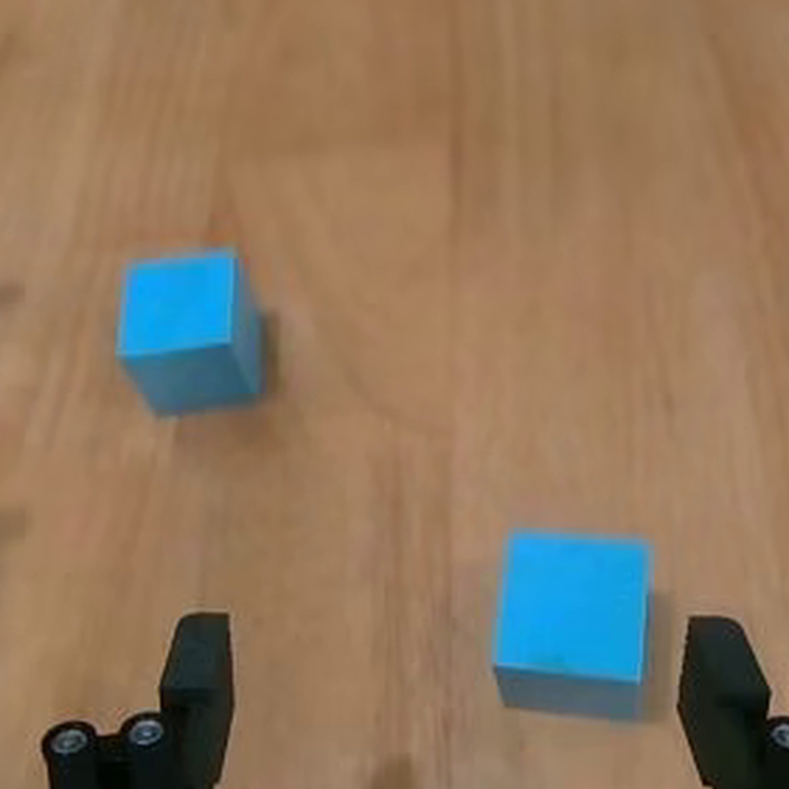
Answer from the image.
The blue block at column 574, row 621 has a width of 1.2 in.
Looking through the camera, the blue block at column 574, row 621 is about 8.8 in away.
